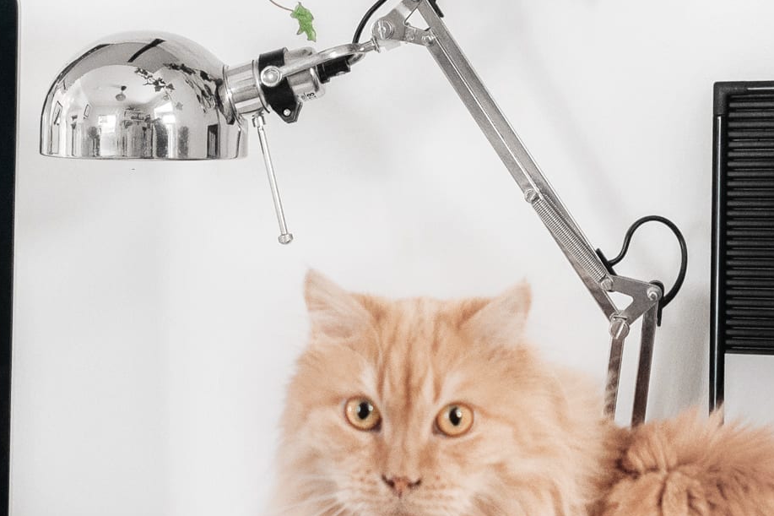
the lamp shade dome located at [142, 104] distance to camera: 124.9 cm
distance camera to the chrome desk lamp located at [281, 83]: 126.3 cm
